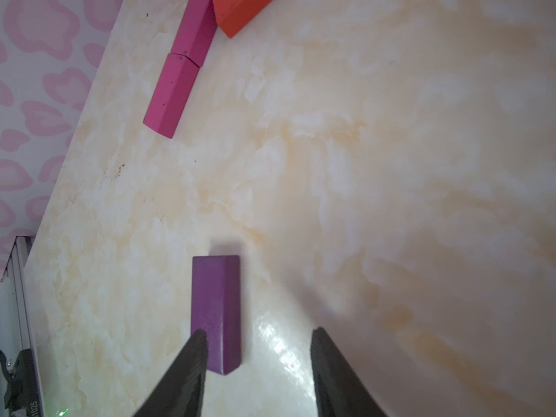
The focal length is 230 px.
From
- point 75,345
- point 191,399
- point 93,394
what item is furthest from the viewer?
point 75,345

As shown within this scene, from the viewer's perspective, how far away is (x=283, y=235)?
13.3 cm

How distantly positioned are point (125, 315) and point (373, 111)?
24.0 cm

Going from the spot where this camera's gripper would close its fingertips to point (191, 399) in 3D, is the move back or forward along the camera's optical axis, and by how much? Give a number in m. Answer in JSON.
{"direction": "back", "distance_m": 0.022}

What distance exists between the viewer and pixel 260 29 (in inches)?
6.38

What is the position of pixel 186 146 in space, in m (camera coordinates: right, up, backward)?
(-0.076, 0.048, -0.186)

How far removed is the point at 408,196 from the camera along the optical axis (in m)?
0.107

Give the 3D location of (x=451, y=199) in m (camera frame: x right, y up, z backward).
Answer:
(0.068, 0.003, -0.100)

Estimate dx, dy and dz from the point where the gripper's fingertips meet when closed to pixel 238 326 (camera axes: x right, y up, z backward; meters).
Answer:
(-0.014, -0.015, -0.042)

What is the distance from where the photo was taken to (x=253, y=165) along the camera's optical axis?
0.150 metres

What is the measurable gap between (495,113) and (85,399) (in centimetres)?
36.5

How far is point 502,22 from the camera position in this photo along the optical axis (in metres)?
0.100

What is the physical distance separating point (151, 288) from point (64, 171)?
0.276 meters

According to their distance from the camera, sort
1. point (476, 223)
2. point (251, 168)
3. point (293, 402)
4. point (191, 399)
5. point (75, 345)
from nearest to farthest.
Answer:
point (191, 399) < point (476, 223) < point (293, 402) < point (251, 168) < point (75, 345)

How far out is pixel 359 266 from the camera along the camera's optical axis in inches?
4.44

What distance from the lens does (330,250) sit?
12.0cm

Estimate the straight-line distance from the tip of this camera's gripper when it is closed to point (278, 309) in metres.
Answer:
0.035

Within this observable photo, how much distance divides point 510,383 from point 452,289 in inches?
1.17

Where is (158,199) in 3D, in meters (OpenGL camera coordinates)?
(-0.106, 0.007, -0.195)

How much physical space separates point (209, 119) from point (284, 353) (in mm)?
156

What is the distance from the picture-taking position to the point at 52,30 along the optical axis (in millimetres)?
306

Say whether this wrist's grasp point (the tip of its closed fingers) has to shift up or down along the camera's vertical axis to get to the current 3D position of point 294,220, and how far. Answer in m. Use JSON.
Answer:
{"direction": "up", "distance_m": 0.044}

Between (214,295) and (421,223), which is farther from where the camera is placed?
(214,295)

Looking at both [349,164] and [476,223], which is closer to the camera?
[476,223]

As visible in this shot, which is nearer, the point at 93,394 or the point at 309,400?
the point at 309,400

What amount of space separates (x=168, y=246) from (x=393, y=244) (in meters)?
0.157

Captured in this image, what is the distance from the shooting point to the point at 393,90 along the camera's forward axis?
0.116 meters
